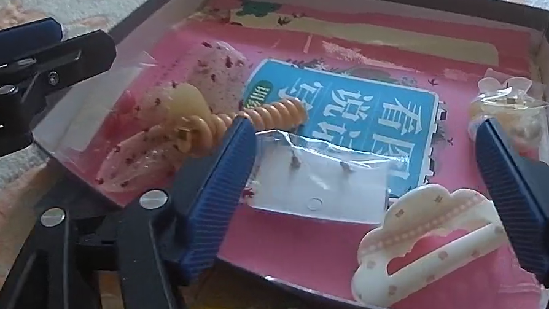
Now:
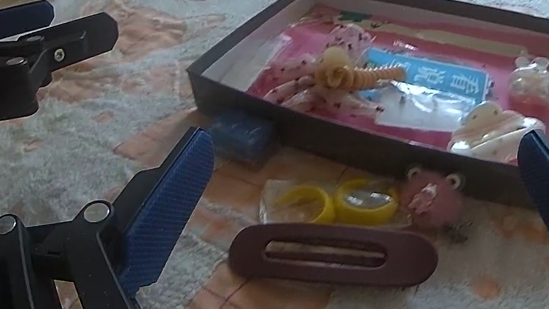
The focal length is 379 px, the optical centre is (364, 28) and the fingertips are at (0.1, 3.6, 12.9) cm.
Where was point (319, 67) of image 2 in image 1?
[168, 115]
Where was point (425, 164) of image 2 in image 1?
[310, 308]
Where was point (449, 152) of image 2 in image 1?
[346, 297]
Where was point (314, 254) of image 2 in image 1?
out of view
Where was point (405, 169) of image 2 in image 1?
[281, 306]
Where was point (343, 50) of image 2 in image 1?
[200, 87]
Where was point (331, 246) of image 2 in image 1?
out of view
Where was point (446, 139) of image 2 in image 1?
[355, 241]
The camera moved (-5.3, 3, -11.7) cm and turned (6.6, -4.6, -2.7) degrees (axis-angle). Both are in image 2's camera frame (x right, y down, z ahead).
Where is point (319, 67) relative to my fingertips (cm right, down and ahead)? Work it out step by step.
In image 1: (168, 115)
Lens distortion: too large to triangulate
Depth by eye ≈ 29.2 cm
Right of the camera = (x − centre x) × depth ÷ focal length = (319 − 364) × 29.2 ÷ 379 = -3.5 cm
Down from the camera = (y − centre y) × depth ÷ focal length = (67 − 28) × 29.2 ÷ 379 = 3.0 cm
Offset = (right, down, depth) − fingertips = (-3.5, 3.0, 29.2) − (0.1, 3.6, 12.9) = (-3.6, -0.6, 16.3) cm
Is that point where the fingertips would close? no
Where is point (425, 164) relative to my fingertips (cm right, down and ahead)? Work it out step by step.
In image 1: (310, 308)
Lens distortion: too large to triangulate
Depth by eye ≈ 21.5 cm
Right of the camera ≈ 3.7 cm
Down from the camera ≈ 8.1 cm
Offset = (right, down, depth) − fingertips = (3.7, 8.1, 21.5) − (0.1, 3.6, 12.9) = (3.6, 4.5, 8.6) cm
Is that point where the fingertips would close? no
